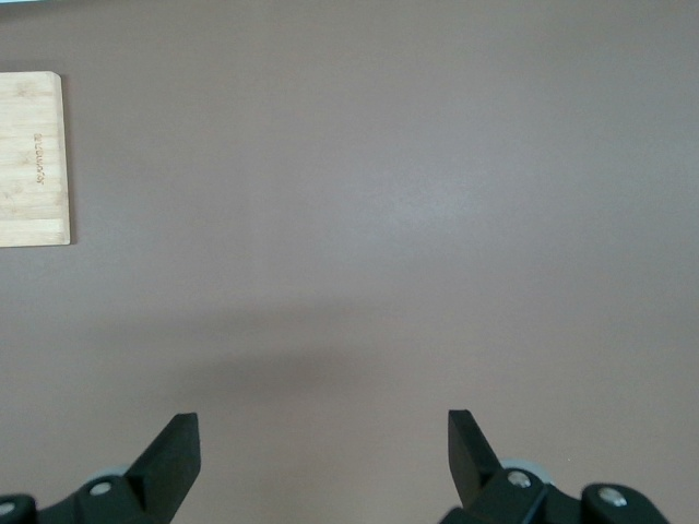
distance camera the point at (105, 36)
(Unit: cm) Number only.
58.9
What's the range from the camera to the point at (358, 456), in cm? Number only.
60.8
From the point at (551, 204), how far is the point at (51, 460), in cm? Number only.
81.1
